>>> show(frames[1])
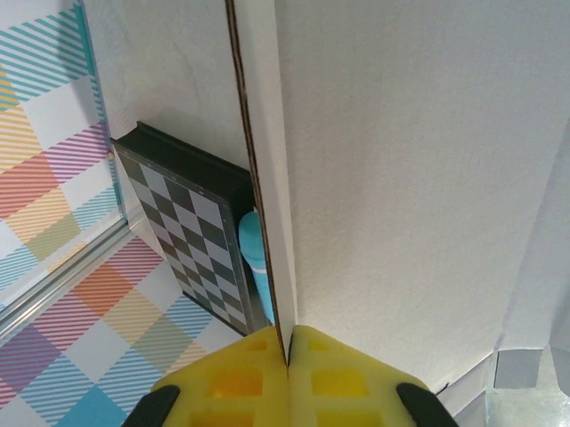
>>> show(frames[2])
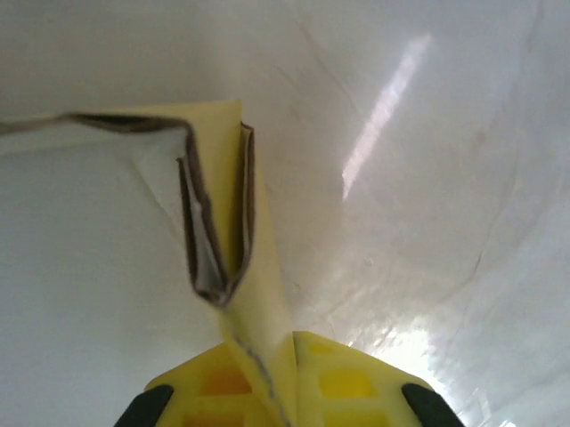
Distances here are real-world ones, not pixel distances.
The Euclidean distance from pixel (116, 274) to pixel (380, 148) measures 7.5 cm.
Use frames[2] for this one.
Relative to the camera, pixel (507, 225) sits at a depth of 8.9 cm.
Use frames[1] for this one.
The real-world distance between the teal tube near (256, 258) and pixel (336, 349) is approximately 29.6 cm.
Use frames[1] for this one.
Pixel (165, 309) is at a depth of 75.8 cm.
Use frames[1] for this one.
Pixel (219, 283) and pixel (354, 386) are 44.4 cm apart.
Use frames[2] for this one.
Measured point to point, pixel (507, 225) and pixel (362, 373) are 5.4 cm apart.
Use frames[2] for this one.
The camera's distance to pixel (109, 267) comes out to 9.3 cm.
